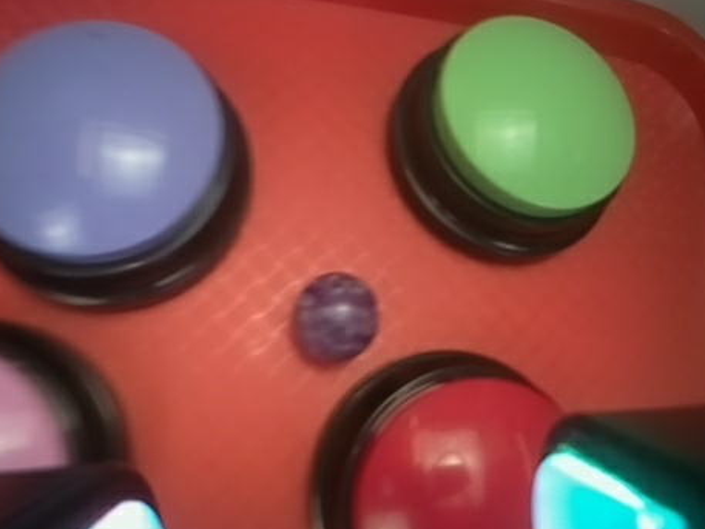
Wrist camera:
Input: Check the photo: how much farther is the point at column 435, row 178 than the point at column 119, row 267 (millimeters)?
Output: 27
Input: Check the photo: how much farther is the point at column 355, row 127 than the point at column 304, row 434 (millimeters)?
Output: 29
Input: Check the photo: how much farther is the point at column 238, row 312 than the point at column 53, row 151 (millimeters)?
Output: 26
Input: The point at column 276, row 474 — depth (millimeters)?
Output: 149
Input: Any idea how far the point at column 304, row 434 is from the point at column 238, row 312 (millimeters)?
Output: 43
